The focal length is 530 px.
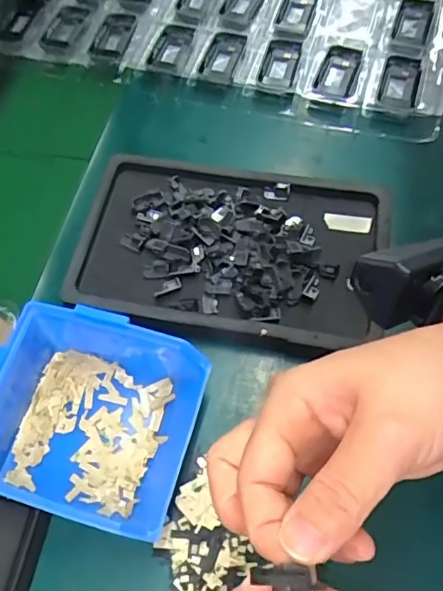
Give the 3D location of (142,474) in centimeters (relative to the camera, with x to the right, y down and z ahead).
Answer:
(-5.5, 12.4, 36.1)

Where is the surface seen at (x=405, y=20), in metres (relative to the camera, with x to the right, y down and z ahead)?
(0.198, -0.297, 0.588)

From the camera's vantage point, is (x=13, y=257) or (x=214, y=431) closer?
(x=214, y=431)

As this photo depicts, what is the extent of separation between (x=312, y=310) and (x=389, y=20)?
0.378 meters

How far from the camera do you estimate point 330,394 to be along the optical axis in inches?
7.74

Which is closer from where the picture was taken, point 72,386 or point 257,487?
point 257,487

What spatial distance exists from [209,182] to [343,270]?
141 mm

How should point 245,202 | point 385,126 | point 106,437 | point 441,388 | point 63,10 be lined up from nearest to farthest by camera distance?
point 441,388 < point 106,437 < point 245,202 < point 385,126 < point 63,10

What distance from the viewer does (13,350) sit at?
1.143 feet

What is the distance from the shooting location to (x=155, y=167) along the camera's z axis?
47.0 centimetres

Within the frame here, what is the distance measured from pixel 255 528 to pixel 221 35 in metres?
0.525

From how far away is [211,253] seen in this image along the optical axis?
42.4 centimetres

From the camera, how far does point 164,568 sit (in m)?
0.339

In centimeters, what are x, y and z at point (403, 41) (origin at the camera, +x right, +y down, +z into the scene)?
(18.9, -26.4, 56.5)

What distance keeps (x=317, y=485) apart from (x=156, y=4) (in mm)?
597

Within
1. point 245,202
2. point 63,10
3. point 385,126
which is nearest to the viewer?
point 245,202

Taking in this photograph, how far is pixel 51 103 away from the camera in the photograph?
516 millimetres

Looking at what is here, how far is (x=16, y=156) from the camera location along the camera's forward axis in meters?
0.537

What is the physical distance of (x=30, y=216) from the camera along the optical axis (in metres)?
0.572

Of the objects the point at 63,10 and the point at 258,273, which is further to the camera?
the point at 63,10

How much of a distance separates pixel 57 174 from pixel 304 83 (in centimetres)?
26.8

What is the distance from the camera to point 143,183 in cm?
46.7

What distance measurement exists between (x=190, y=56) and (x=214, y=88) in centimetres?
5.5
